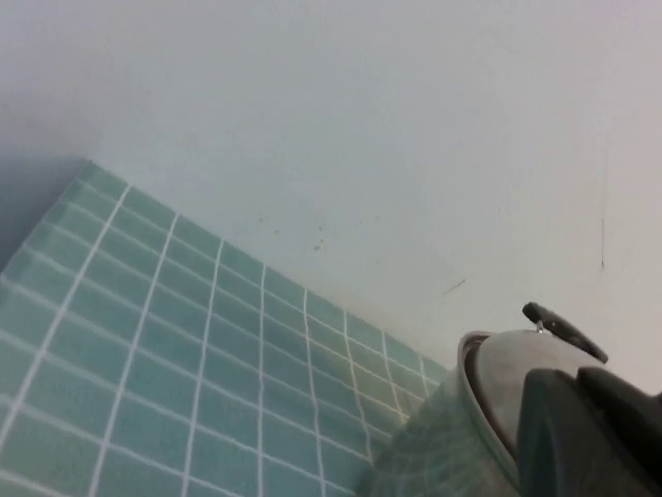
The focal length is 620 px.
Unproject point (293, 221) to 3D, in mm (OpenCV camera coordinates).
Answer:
(-37, -38, 667)

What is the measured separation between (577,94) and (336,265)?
30.0 centimetres

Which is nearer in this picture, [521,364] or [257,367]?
[521,364]

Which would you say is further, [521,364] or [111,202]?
[111,202]

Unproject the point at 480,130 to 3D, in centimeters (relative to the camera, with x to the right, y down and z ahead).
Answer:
(15.3, -12.6, 62.7)

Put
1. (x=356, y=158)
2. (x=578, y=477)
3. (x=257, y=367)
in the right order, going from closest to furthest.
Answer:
(x=578, y=477), (x=257, y=367), (x=356, y=158)

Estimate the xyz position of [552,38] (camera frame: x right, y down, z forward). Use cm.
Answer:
(20.9, -20.2, 58.4)

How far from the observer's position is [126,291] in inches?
19.35

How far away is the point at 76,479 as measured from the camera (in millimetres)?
331

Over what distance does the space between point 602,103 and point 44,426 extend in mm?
562

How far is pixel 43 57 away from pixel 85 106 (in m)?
0.053

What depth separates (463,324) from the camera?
75.1 centimetres

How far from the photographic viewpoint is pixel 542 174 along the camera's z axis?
655 millimetres

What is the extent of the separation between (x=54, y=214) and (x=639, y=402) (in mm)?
499

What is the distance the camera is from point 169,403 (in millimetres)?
422

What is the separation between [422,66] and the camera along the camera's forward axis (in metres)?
0.592

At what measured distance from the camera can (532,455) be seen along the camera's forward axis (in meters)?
0.105

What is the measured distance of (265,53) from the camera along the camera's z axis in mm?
579

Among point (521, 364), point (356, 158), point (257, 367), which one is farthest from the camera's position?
point (356, 158)

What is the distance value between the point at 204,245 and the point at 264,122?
139 mm

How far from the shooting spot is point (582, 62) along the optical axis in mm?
597

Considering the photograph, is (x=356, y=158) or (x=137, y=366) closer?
(x=137, y=366)

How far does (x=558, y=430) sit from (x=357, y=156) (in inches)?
22.07
